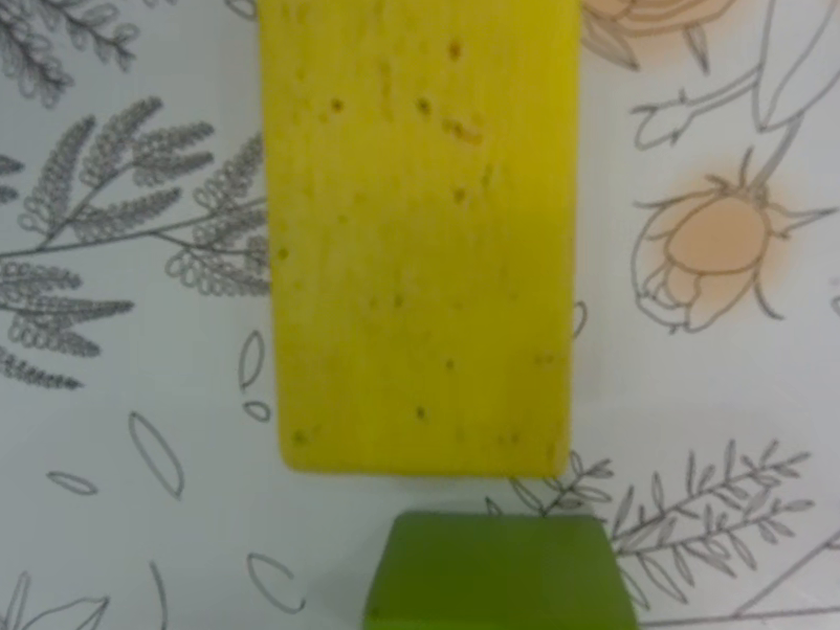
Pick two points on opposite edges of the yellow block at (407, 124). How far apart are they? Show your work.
Physical size: about 2.9 cm
Edge pixels: (264, 124), (576, 124)
Size in pixels = 576 - 264 = 312 px
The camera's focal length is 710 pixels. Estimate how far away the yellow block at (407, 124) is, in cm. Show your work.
Depth = focal length * physical size / size in pixels = 710 * 2.9 / 312 = 6.6 cm
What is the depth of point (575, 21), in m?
0.063
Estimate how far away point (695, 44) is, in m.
0.090
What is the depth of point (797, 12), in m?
0.089
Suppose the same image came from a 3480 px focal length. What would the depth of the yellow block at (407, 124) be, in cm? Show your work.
Depth = focal length * physical size / size in pixels = 3480 * 2.9 / 312 = 32.3 cm
